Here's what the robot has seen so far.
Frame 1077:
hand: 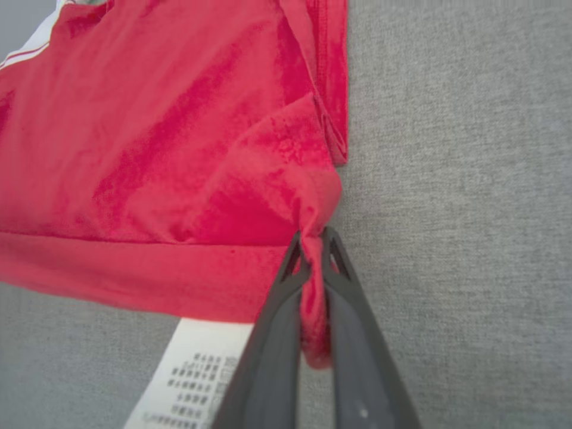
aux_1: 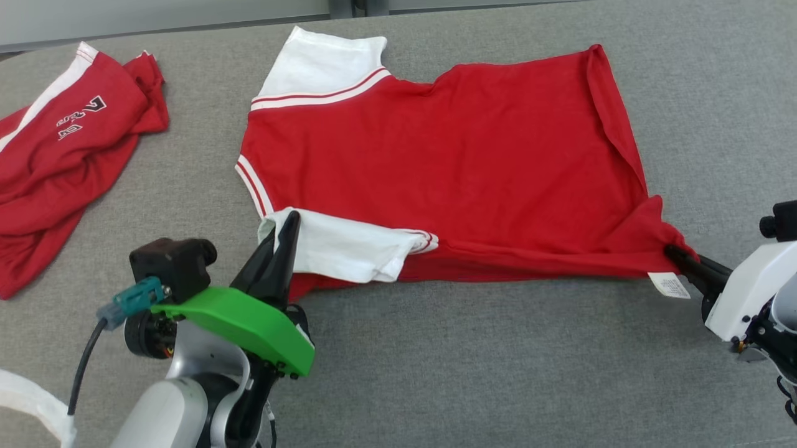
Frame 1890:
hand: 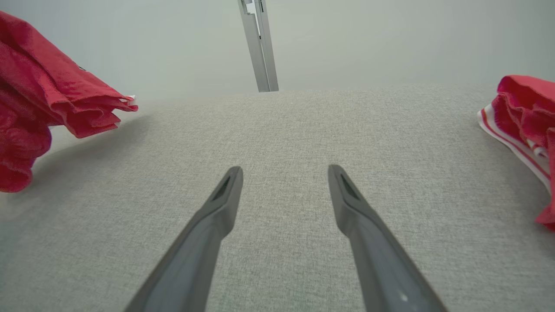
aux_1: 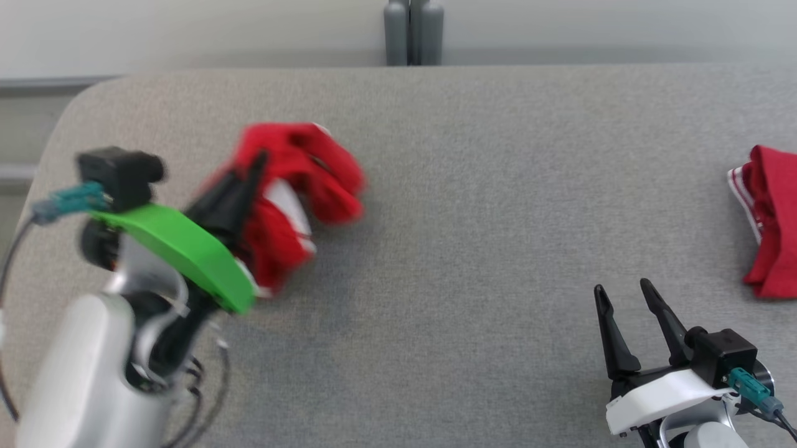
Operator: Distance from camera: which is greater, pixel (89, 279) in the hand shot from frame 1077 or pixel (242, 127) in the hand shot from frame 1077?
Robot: Pixel (89, 279) in the hand shot from frame 1077 is further away.
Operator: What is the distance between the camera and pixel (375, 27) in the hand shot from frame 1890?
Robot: Around 21.4 inches.
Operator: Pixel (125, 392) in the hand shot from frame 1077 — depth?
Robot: Maybe 6.7 inches.
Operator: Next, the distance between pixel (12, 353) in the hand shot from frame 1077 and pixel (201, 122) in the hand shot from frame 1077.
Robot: Just about 9.0 inches.
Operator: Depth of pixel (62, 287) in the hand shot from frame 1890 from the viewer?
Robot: 6.5 inches.
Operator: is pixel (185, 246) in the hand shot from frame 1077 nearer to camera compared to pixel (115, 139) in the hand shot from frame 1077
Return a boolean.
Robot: True
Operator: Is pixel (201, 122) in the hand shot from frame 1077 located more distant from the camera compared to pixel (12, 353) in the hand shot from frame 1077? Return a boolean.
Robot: False
